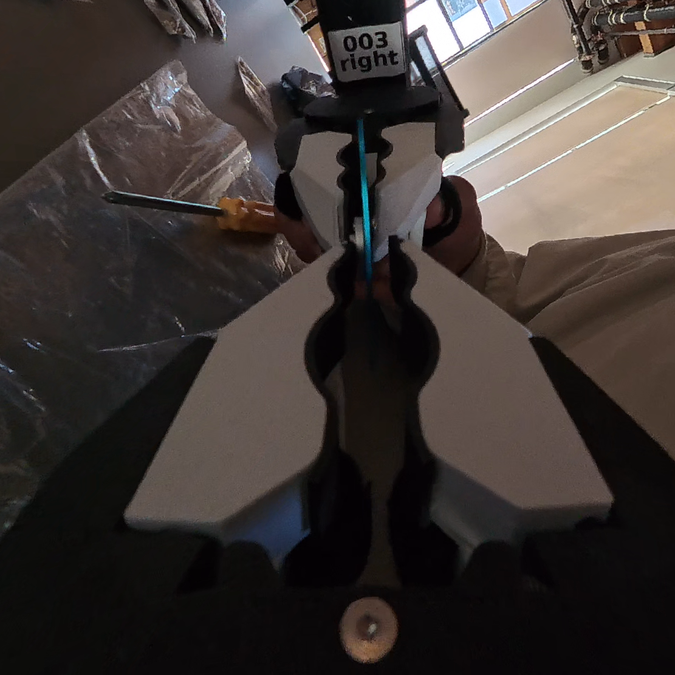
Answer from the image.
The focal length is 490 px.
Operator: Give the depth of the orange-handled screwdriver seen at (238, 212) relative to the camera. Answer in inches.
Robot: The camera is 9.5 inches from the orange-handled screwdriver seen at (238, 212).
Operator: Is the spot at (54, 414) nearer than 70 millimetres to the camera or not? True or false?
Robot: false
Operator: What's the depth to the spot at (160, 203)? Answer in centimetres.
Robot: It's roughly 19.5 centimetres from the lens.
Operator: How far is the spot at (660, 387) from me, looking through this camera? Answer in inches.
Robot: The camera is 11.1 inches from the spot at (660, 387).
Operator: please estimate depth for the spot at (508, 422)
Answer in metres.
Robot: About 0.077 metres.
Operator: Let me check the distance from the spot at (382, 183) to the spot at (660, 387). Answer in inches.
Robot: Straight line: 8.9 inches.
